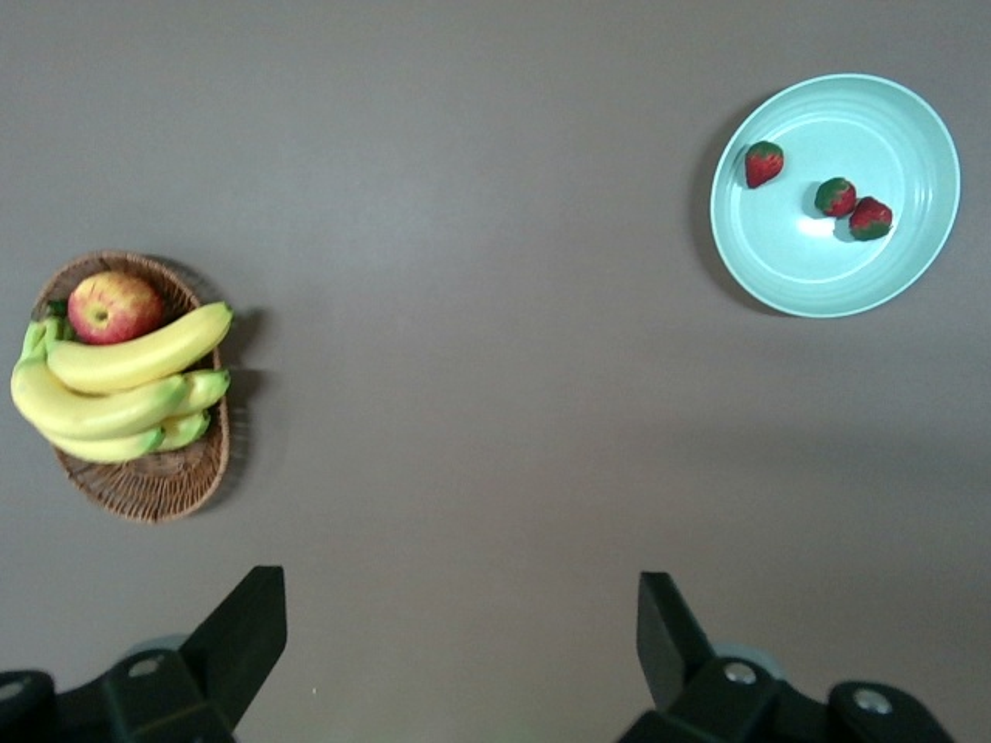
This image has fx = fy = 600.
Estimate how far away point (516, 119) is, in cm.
54.1
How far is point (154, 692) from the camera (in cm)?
9.7
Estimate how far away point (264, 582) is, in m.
0.137
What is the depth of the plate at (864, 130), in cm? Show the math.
Real size ≈ 19.7 cm
Opposite edges: (711, 195), (959, 195)
Apparent size = 959 - 711 = 248 px
Depth = focal length * real size / apparent size = 600 * 19.7 / 248 = 47.7 cm
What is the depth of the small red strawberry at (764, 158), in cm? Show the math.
Real size ≈ 3.2 cm
Opposite edges: (764, 141), (764, 181)
Apparent size = 181 - 141 = 40 px
Depth = focal length * real size / apparent size = 600 * 3.2 / 40 = 48.0 cm
